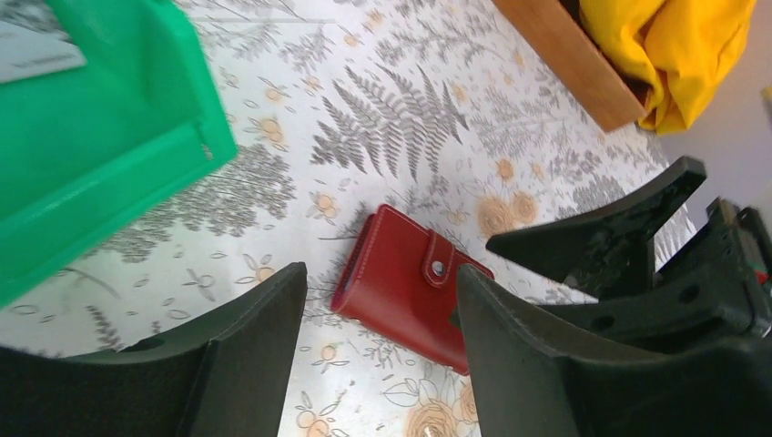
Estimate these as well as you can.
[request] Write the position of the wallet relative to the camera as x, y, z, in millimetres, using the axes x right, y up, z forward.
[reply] (8, -37, 240)
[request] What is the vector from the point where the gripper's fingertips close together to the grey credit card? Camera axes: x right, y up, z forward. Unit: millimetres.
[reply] (-171, 104, 42)
